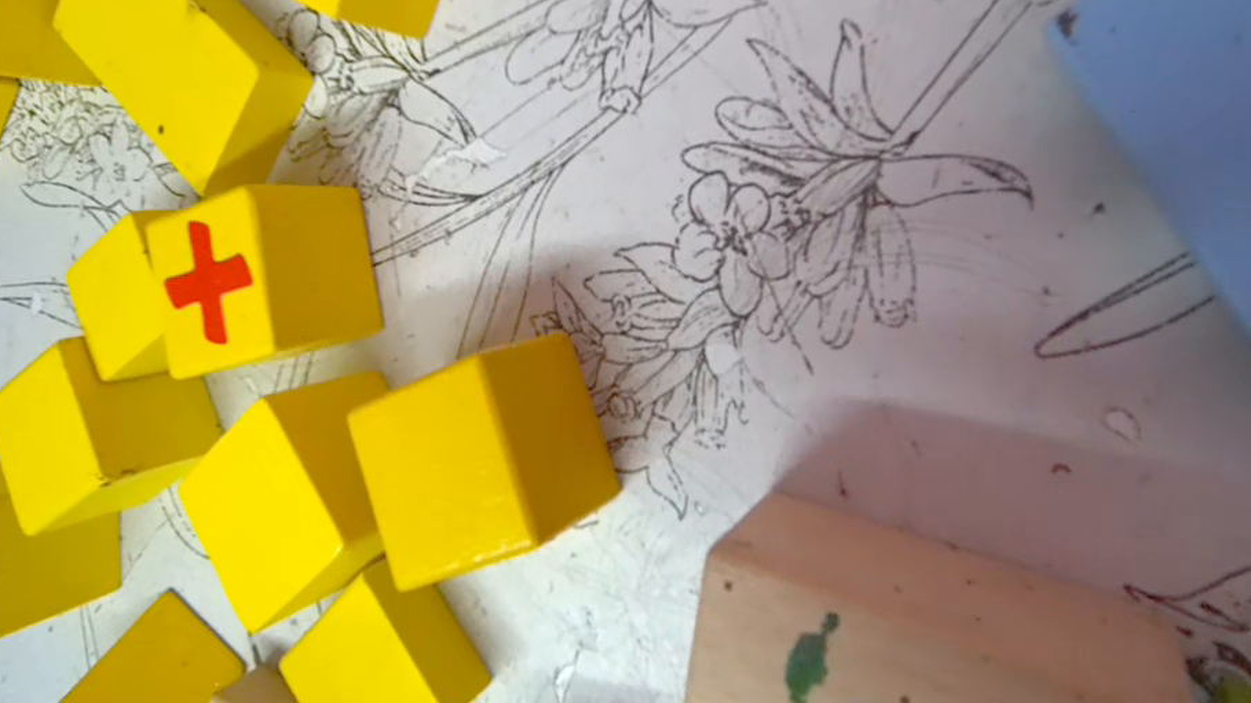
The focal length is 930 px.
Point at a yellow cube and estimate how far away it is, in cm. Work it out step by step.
Pixel: (480, 449)
Edge pixels: (371, 497), (598, 421)
Apparent size = sqrt((598 - 371)**2 + (497 - 421)**2) = 239 px
Actual size ~ 3.9 cm
Depth = focal length * actual size / apparent size = 930 * 3.9 / 239 = 15.2 cm
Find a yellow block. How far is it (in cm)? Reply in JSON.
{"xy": [187, 59], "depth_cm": 19.1}
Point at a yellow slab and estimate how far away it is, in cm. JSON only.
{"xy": [3, 581], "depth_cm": 20.4}
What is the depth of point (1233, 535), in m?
0.126
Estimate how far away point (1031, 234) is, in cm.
13.6
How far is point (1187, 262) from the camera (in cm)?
12.8
